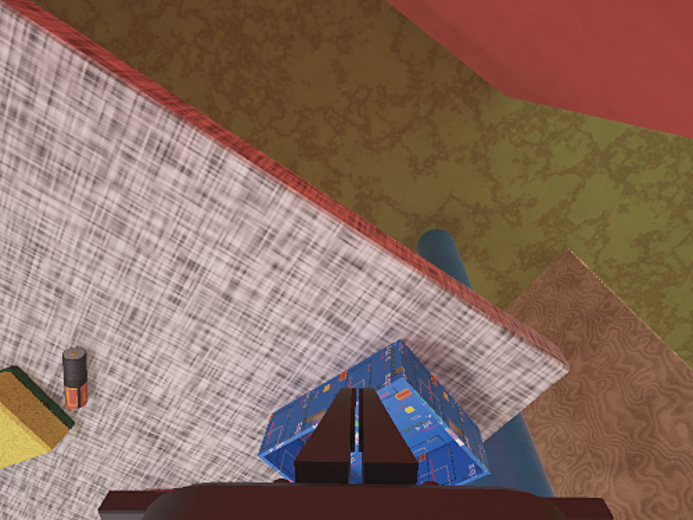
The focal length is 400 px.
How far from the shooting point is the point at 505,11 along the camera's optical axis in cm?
34.4

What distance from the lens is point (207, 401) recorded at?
12.28 inches

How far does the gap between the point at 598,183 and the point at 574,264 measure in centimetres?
17.9

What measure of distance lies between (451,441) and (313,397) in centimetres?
11.3

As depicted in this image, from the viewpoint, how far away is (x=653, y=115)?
1.046ft

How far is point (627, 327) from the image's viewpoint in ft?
2.167

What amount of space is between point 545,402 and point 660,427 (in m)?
0.208

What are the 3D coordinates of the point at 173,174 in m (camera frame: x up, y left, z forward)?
(0.049, 0.099, 0.236)

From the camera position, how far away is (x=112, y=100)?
22.2 cm

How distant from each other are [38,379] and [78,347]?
55 millimetres

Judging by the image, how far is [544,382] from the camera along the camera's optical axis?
276mm

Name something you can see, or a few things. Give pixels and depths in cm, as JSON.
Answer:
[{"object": "tray", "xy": [404, 412], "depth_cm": 29.5}, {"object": "battery", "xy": [75, 377], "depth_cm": 29.5}]

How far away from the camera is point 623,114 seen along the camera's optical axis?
0.372 m

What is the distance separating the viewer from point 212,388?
30.6cm

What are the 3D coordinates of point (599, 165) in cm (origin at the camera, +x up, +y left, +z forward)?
(19.8, -53.7, 83.5)
